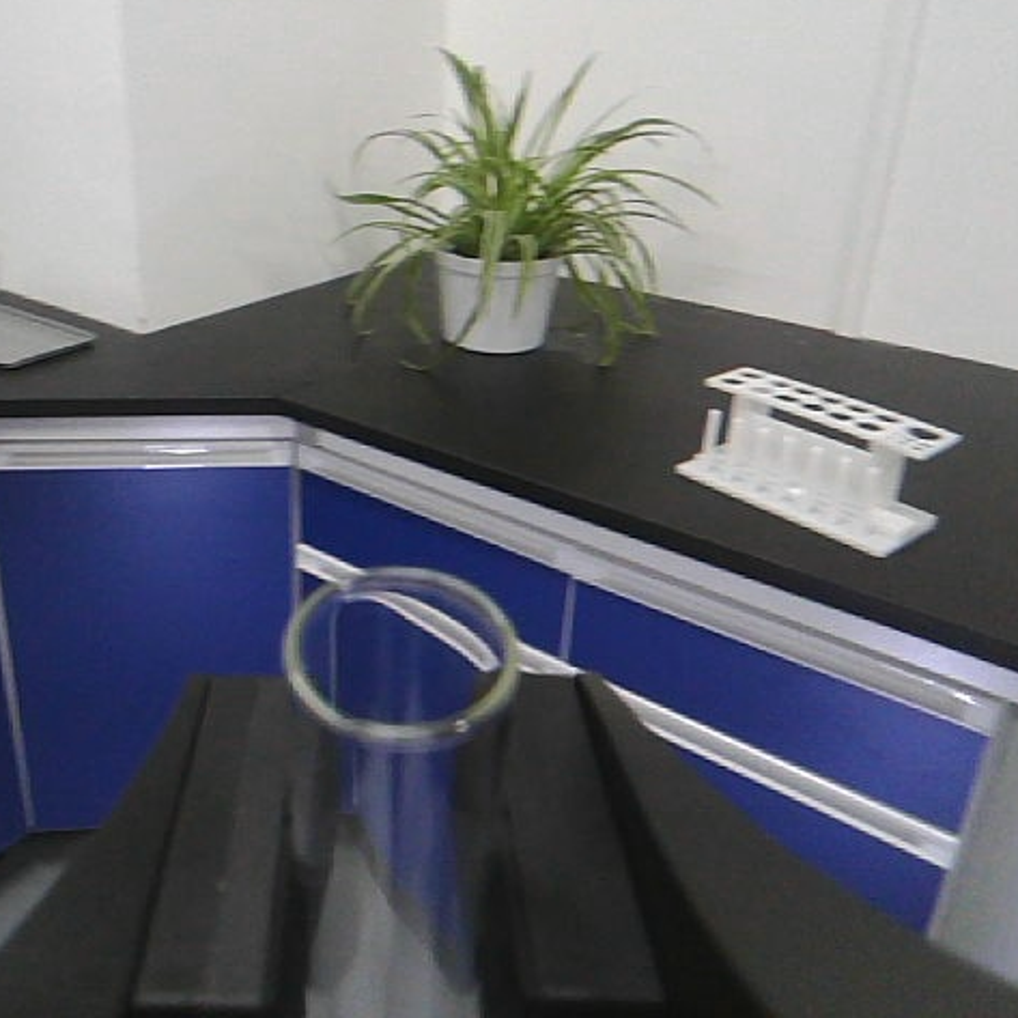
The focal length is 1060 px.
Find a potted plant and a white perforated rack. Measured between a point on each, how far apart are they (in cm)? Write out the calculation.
Potted plant: pixel (509, 209), depth: about 127.9 cm
White perforated rack: pixel (821, 481), depth: about 99.9 cm
Difference across the image: about 41.5 cm
Depth difference = 127.9 - 99.9 = 28.0 cm
Straight-line distance = sqrt(difference across the image^2 + depth difference^2) = sqrt(41.5^2 + 28.0^2) = 50.1 cm
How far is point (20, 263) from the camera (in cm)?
153.8
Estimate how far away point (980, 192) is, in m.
1.371
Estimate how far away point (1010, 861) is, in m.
0.979
